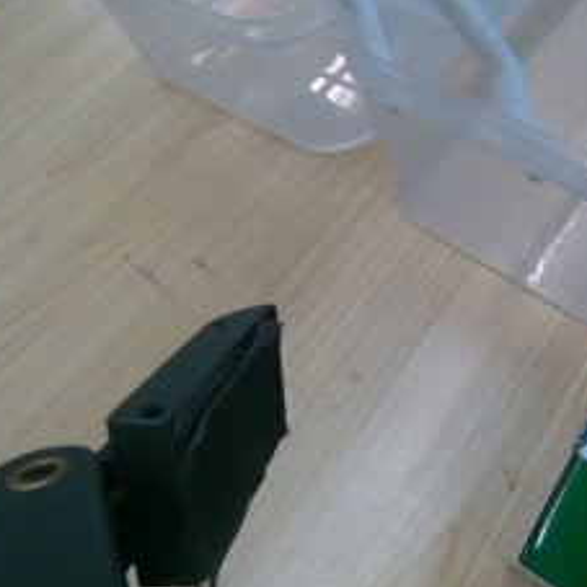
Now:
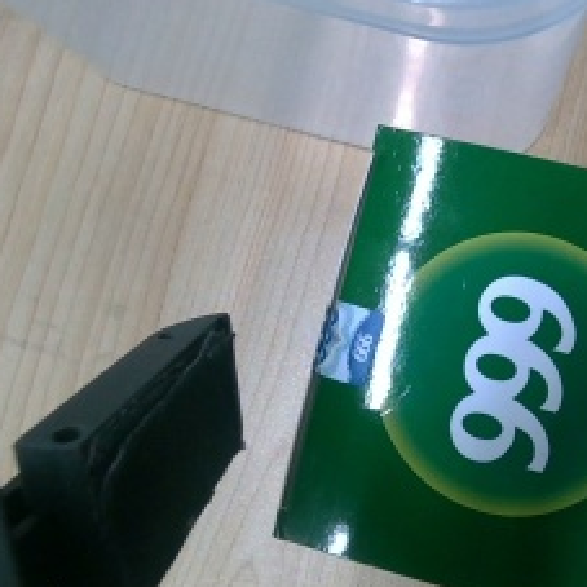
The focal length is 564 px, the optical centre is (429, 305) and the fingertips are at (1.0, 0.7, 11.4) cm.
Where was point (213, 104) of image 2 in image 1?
[474, 255]
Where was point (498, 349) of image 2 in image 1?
out of view
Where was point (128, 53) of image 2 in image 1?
[426, 202]
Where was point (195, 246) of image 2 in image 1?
[430, 349]
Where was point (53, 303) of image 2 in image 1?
[309, 356]
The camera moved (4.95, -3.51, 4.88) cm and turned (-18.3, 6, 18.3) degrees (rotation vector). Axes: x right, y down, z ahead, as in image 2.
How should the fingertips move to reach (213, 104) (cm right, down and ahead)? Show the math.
In image 1: (474, 255)
Lens distortion: small
With the camera's turn undone = (474, 255) rotated by (18.3, -6, -18.3) degrees = (367, 61)
Disparity in x = 367 - 213 = 154 px
Pixels from centre = 367 - 429 = -62 px
Depth = (focal length * move right - pixels from centre * move ahead) / disparity = (564 * 4.95 - (-62) * 4.88) / 154 = (2791.8 - (-302.56)) / 154 = 3094.36 / 154 = 20.1 cm
Right of the camera = (x - centre x) * depth / focal length = (213 - 429) * 20.1 / 564 = -7.7 cm
Down from the camera = (y - centre y) * depth / focal length = (104 - 305) * 20.1 / 564 = -7.2 cm
From the fingertips = (right, down, depth) - fingertips = (-7.7, -7.2, 20.1) - (1.0, 0.7, 11.4) = (-8.7, -7.9, 8.7) cm
Between the fingers? no
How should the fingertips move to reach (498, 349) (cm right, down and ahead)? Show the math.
In image 1: out of view, so can't triangulate
Depth ≈ 11.0 cm
Right of the camera = (x - centre x) * depth / focal length = (498 - 429) * 11.0 / 564 = 1.3 cm
Down from the camera = (y - centre y) * depth / focal length = (349 - 305) * 11.0 / 564 = 0.9 cm
From the fingertips = (right, down, depth) - fingertips = (1.3, 0.9, 11.0) - (1.0, 0.7, 11.4) = (0.3, 0.2, -0.4) cm
Between the fingers? yes
